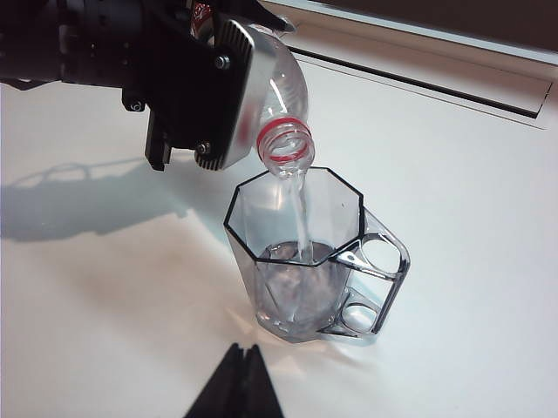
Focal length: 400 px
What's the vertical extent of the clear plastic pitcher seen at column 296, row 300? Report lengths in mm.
About 100 mm
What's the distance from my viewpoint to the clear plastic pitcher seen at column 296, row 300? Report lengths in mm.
About 232 mm
